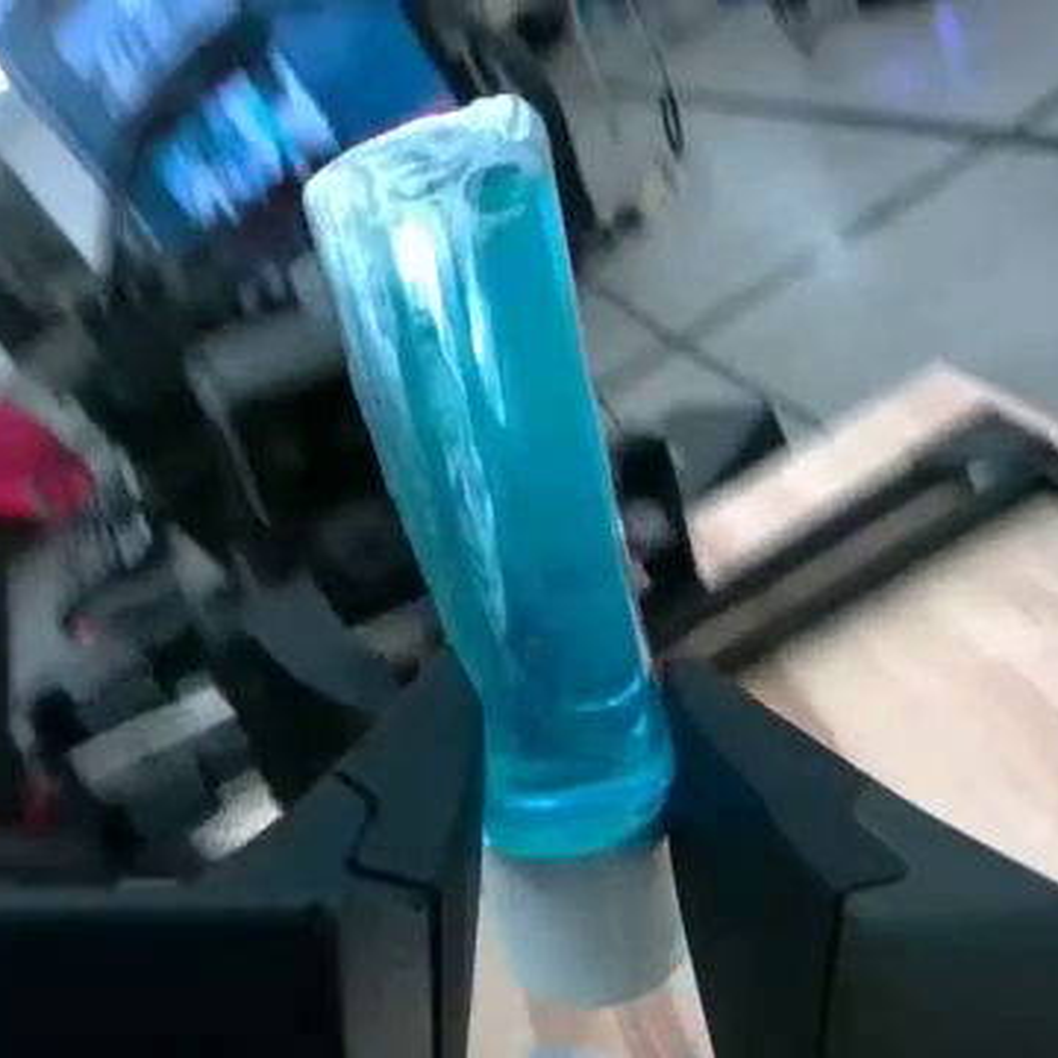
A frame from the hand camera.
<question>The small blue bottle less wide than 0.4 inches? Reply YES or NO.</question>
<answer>NO</answer>
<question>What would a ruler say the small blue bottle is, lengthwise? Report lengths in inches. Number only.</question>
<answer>2.7</answer>
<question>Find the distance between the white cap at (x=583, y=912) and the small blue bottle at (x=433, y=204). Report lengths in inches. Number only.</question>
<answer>2.8</answer>
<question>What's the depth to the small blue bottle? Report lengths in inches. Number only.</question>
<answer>3.1</answer>
